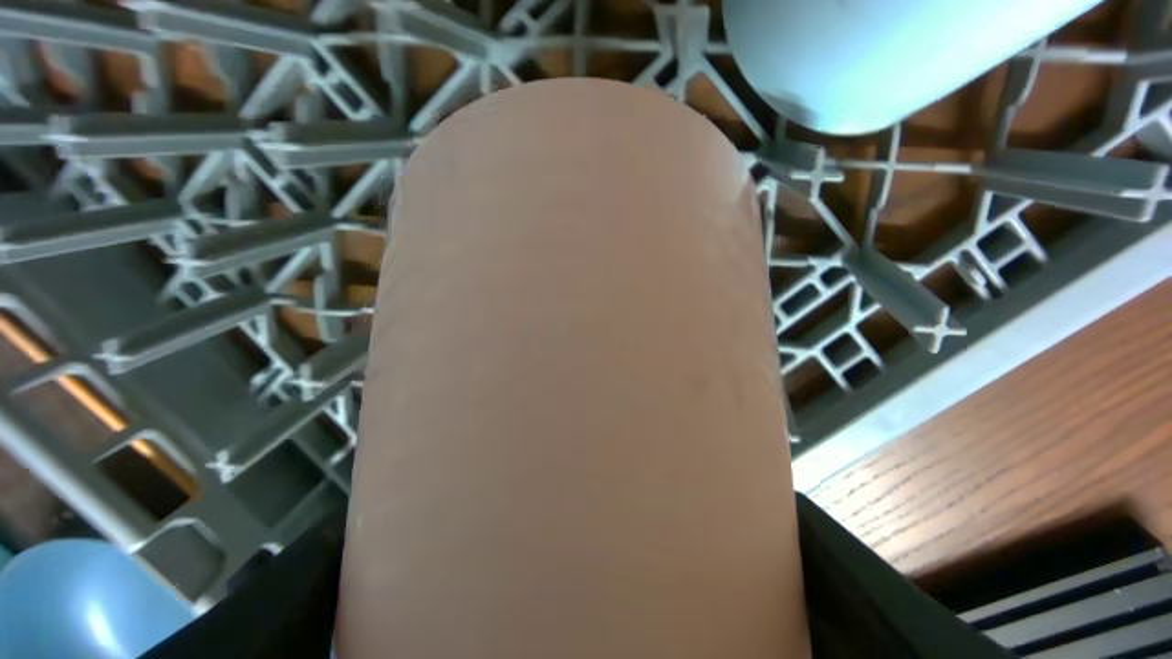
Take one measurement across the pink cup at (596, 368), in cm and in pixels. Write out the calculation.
Actual size ≈ 5.9 cm
Endpoints: (367, 368), (777, 368)
Apparent size = 777 − 367 = 410 px
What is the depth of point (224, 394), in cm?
28.3
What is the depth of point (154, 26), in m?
0.17
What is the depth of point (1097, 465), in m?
0.25
